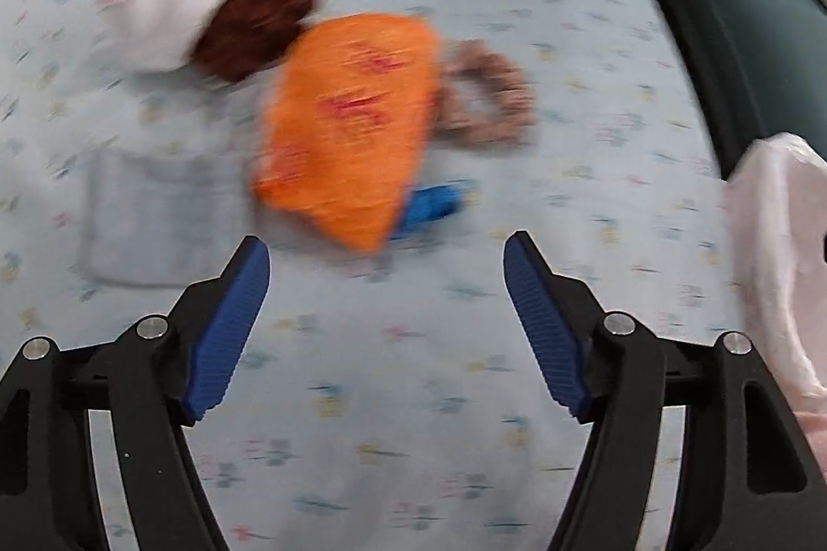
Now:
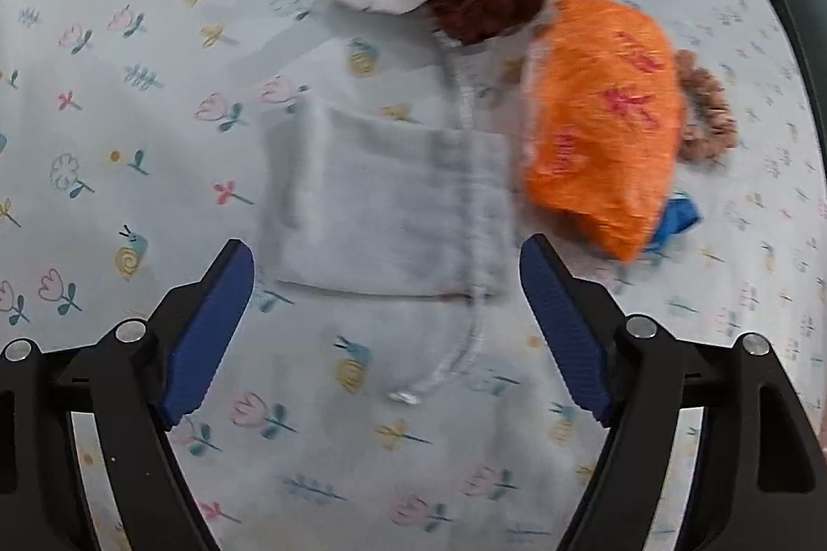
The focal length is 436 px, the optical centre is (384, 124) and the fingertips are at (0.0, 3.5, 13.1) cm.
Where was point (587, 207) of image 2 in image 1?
[310, 203]
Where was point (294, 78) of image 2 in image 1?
[108, 132]
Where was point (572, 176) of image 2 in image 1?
[297, 178]
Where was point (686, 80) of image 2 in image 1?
[476, 68]
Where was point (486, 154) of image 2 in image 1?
[229, 170]
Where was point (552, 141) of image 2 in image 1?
[282, 152]
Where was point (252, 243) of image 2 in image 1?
[76, 253]
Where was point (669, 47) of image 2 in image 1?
[436, 43]
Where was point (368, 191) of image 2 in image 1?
[146, 209]
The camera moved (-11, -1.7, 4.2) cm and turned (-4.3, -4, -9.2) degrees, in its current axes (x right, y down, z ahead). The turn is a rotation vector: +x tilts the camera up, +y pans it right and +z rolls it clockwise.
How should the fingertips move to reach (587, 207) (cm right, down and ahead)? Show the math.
Match in image 1: (310, 203)
Lens distortion: too large to triangulate
Depth by eye: about 16.2 cm
Right of the camera: about 8.3 cm
Down from the camera: about 3.4 cm
From the fingertips = (right, down, depth) - fingertips = (8.3, 3.4, 16.2) - (0.0, 3.5, 13.1) = (8.3, -0.1, 3.1) cm
If I closed now, would that point be between the fingertips? no
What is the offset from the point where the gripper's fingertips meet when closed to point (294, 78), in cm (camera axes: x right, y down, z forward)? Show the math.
Match in image 1: (108, 132)
Lens distortion: too large to triangulate
Depth by eye: about 19.5 cm
Right of the camera = (x - centre x) * depth / focal length = (294 - 384) * 19.5 / 436 = -4.0 cm
Down from the camera = (y - centre y) * depth / focal length = (78 - 124) * 19.5 / 436 = -2.1 cm
From the fingertips = (right, down, depth) - fingertips = (-4.0, -2.1, 19.5) - (0.0, 3.5, 13.1) = (-4.0, -5.6, 6.4) cm
If I closed now, would that point be between the fingertips? no
